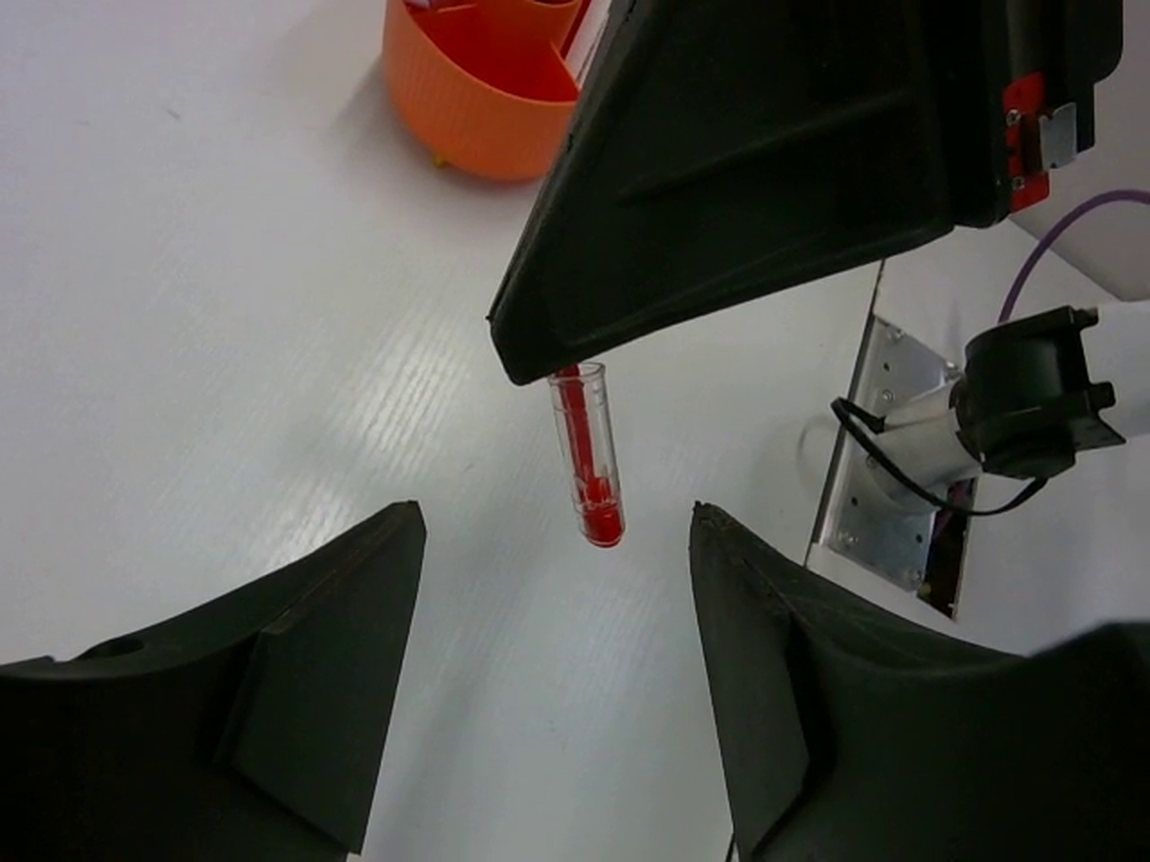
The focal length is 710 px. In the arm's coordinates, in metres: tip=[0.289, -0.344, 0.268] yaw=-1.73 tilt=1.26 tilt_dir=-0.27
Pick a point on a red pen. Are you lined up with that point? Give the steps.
Red pen: pixel (590, 471)
Going straight down, the gripper lands at: (550, 519)
Gap right in the picture ≈ 0.002 m
Gap up in the picture ≈ 0.005 m
Picture right, in the arm's axes = (cos(yaw), sin(yaw)) = (cos(-1.73), sin(-1.73)) = (-0.159, -0.987)
Picture up, in the arm's axes = (-sin(yaw), cos(yaw)) = (0.987, -0.159)
Move = gap right × picture right + gap up × picture up = 0.002 × (-0.159, -0.987) + 0.005 × (0.987, -0.159) = (0.005, -0.003) m
New position = tip + move = (0.289, -0.344) + (0.005, -0.003) = (0.294, -0.347) m
Distance to move = √(0.005² + (-0.003)²) = 0.006 m
Lined up (within 0.02 m)? 0.006 < 0.02, so yes
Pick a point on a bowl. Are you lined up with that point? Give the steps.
Bowl: pixel (471, 88)
Going straight down, the gripper lands at: (550, 519)
Gap right in the picture ≈ -0.001 m
Gap up in the picture ≈ 0.276 m
Picture right, in the arm's axes = (cos(yaw), sin(yaw)) = (cos(-1.73), sin(-1.73)) = (-0.159, -0.987)
Picture up, in the arm's axes = (-sin(yaw), cos(yaw)) = (0.987, -0.159)
Move = gap right × picture right + gap up × picture up = -0.001 × (-0.159, -0.987) + 0.276 × (0.987, -0.159) = (0.273, -0.043) m
New position = tip + move = (0.289, -0.344) + (0.273, -0.043) = (0.562, -0.387) m
Distance to move = √(0.273² + (-0.043)²) = 0.276 m
Lined up (within 0.02 m)? 0.276 ≥ 0.02, so no
